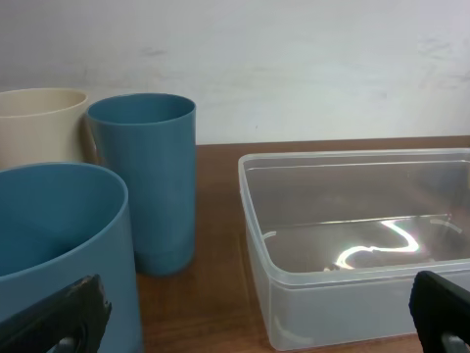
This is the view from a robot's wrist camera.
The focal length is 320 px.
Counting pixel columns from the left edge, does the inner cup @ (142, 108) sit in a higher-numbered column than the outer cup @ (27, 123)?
yes
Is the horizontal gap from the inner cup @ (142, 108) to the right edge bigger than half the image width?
yes
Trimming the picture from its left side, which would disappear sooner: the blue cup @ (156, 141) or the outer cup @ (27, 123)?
the outer cup
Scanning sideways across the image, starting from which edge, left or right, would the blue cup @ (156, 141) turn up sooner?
left
